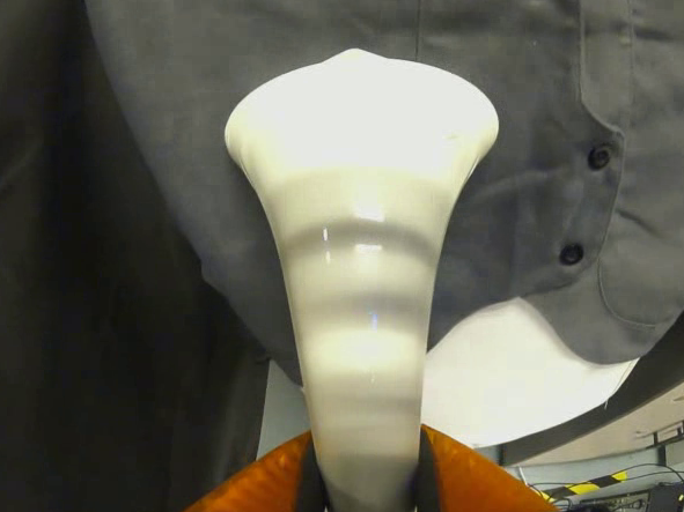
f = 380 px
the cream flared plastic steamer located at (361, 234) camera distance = 11.0 centimetres
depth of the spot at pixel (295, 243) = 11.7 centimetres
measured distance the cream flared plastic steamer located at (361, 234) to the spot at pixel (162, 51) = 15.0 centimetres
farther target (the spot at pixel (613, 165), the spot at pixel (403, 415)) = The spot at pixel (613, 165)
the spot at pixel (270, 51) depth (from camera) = 15.3 centimetres
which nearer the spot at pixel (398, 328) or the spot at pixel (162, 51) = The spot at pixel (398, 328)
